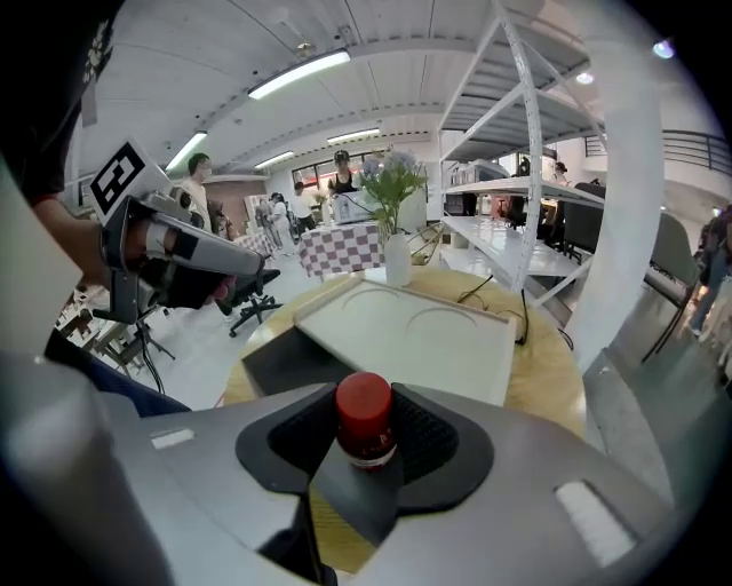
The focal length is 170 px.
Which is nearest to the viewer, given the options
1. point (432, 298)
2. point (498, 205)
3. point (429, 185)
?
point (432, 298)

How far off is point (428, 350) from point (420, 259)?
1.096 m

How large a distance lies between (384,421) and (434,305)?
0.536 ft

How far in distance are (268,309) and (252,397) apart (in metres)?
1.679

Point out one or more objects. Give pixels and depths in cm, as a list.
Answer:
- small bottle (366, 417): 8.3 cm

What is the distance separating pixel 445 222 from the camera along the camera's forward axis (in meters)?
2.030

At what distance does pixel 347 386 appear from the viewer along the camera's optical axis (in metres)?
0.095

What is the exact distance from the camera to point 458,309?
7.82 inches

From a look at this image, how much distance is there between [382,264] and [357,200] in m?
0.604

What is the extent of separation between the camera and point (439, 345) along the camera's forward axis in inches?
6.24

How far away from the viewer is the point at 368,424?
8.2 centimetres

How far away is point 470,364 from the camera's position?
0.131 metres

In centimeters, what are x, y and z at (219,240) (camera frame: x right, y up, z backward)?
(-12.2, 4.7, -11.6)

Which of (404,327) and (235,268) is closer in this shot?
(235,268)

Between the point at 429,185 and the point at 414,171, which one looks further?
the point at 429,185

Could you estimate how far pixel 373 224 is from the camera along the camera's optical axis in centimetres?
117.2

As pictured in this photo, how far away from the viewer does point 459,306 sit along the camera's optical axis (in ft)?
0.660

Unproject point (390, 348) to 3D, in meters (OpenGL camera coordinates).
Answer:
(0.026, -0.051, -0.168)
